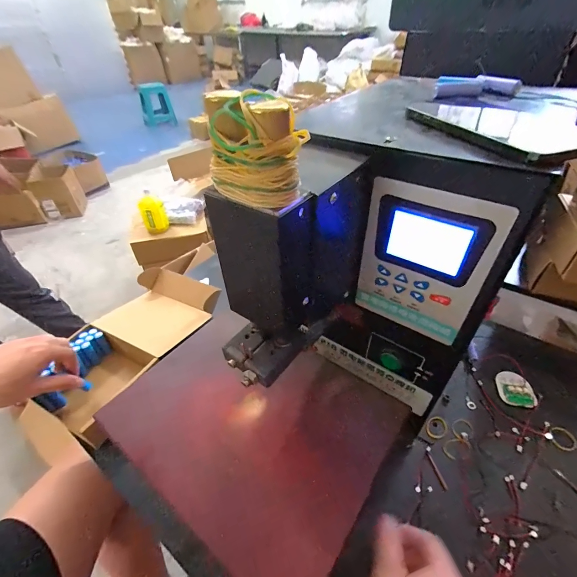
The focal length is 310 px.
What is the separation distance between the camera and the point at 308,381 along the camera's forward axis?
368mm

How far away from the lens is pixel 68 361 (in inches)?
17.64

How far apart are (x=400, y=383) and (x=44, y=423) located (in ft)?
4.62

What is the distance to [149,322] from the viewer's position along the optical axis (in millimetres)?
601

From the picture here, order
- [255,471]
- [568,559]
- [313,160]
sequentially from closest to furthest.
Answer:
[313,160] < [255,471] < [568,559]

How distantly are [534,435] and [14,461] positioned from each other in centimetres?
158.5

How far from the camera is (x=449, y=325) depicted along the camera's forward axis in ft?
0.98

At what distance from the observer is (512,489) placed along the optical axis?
0.39m

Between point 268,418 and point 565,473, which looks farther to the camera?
point 565,473

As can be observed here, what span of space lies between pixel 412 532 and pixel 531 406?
29.4cm

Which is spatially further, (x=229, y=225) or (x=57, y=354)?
(x=57, y=354)

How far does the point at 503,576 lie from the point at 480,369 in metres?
0.27

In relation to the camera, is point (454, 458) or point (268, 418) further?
point (454, 458)

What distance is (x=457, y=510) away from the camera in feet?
1.23

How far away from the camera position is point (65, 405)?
478 mm

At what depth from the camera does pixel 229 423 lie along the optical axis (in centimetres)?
33.3

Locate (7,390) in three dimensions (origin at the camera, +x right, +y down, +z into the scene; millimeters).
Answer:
(-330, 120, 366)

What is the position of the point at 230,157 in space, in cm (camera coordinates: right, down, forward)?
(-3.5, -7.9, 18.9)

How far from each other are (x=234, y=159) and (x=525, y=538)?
19.43 inches

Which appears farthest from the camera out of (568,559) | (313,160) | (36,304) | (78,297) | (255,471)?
(78,297)

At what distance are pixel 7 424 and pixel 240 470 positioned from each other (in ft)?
4.45

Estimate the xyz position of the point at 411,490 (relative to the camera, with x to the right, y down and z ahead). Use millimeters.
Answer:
(153, 253, 390)

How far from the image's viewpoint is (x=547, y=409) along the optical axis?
45.8 cm
